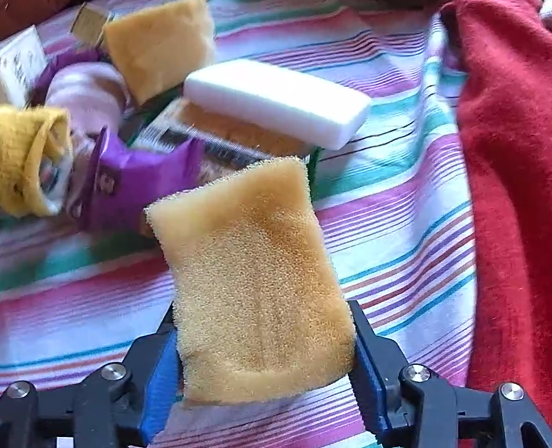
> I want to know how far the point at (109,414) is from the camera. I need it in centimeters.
6.0 cm
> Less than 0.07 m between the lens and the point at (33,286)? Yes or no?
no
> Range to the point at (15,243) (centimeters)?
16.1 cm
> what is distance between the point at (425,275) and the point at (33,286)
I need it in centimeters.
20.6 cm
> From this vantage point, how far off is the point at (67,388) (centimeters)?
7.0 cm
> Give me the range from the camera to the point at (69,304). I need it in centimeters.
14.7 cm
